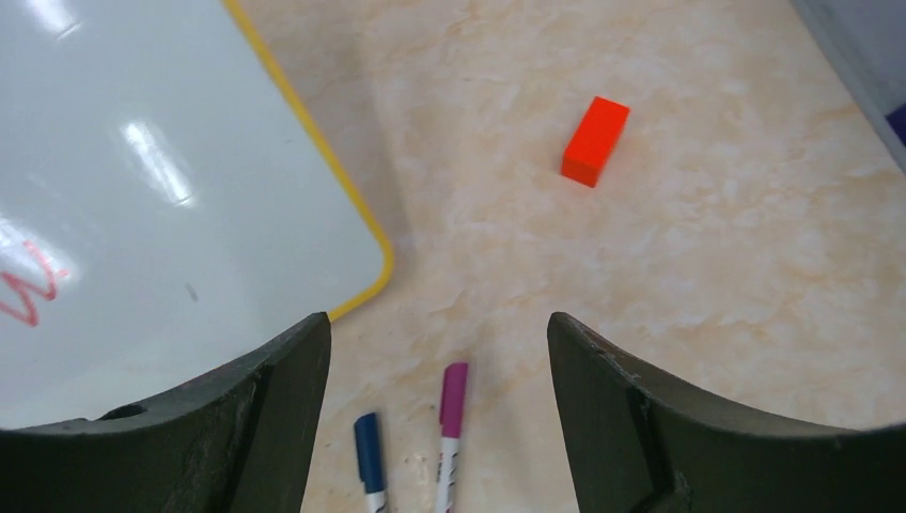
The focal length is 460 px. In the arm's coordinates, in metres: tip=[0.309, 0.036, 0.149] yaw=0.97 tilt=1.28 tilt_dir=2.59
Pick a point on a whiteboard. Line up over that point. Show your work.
Whiteboard: pixel (190, 232)
Spot straight below the gripper: (478, 384)
Offset right in the image ≈ -0.138 m
Offset up in the image ≈ 0.065 m
Image right, in the arm's axes = (cos(yaw), sin(yaw)) = (cos(0.97), sin(0.97)) = (0.565, 0.825)
Image up, in the arm's axes = (-sin(yaw), cos(yaw)) = (-0.825, 0.565)
Move = offset right · image right + offset up · image up = -0.138 · (0.565, 0.825) + 0.065 · (-0.825, 0.565) = (-0.132, -0.077) m
Target = tip + move = (0.309, 0.036) + (-0.132, -0.077) = (0.177, -0.041) m
Length of the move = √((-0.132)² + (-0.077)²) = 0.153 m
Lined up to begin with (within 0.02 m)? 0.153 ≥ 0.02, so no
